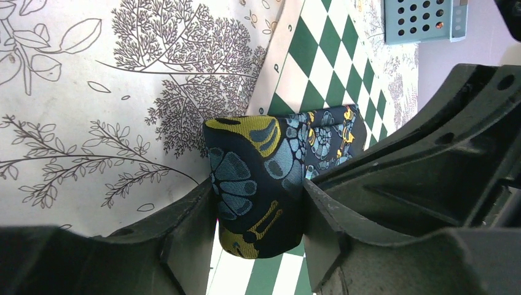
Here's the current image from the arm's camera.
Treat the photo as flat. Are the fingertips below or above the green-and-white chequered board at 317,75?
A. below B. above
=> A.
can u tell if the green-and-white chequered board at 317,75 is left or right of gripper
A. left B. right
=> B.
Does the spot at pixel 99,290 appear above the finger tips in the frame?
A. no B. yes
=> A.
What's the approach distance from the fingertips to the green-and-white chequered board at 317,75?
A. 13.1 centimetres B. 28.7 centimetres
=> A.
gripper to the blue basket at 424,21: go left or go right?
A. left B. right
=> B.
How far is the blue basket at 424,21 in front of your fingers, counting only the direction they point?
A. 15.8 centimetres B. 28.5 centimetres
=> B.
